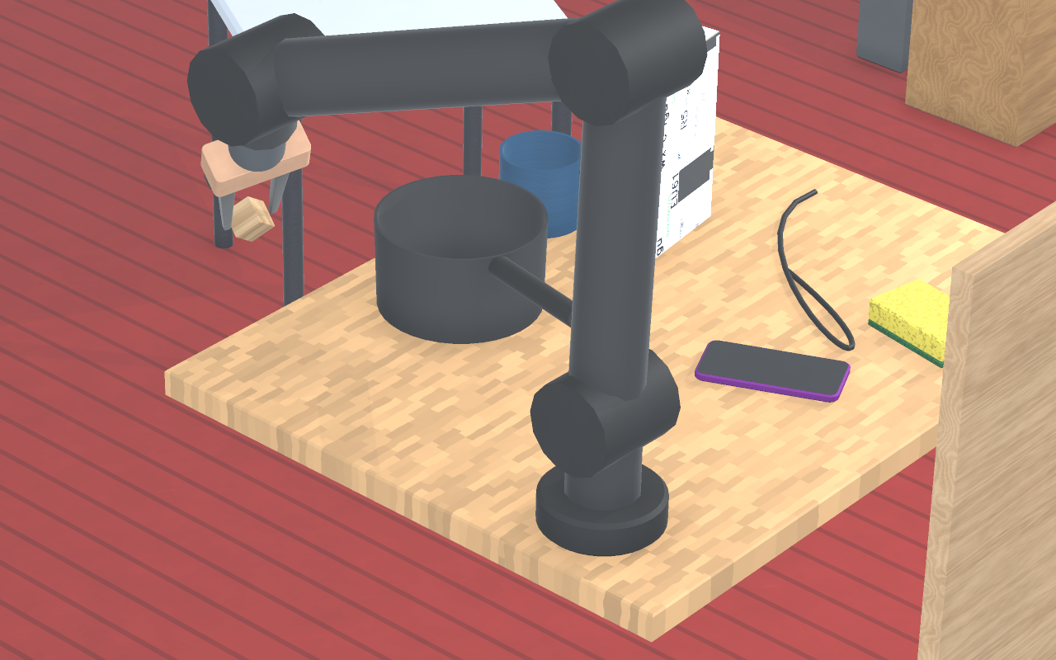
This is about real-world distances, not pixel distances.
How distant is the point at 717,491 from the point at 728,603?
130.4cm

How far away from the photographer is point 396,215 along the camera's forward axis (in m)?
3.693

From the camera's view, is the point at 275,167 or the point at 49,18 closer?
the point at 275,167

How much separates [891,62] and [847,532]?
52.15 inches

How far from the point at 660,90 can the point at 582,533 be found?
17.15 inches

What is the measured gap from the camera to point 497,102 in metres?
3.159

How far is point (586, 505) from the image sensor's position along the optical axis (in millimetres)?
3310

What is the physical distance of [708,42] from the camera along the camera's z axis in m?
3.717

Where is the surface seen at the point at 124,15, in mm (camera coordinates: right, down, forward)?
(-657, -512, 6079)

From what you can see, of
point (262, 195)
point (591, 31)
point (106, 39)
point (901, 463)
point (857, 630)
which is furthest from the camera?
point (106, 39)

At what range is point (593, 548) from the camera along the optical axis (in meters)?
3.301

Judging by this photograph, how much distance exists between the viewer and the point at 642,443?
3283 millimetres

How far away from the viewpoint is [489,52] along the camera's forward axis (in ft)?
10.282

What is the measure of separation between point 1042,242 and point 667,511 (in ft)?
1.870

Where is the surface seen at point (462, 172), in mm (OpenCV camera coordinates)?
(-99, -239, 5645)

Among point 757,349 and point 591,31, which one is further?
point 757,349

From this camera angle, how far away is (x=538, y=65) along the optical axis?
3111 millimetres
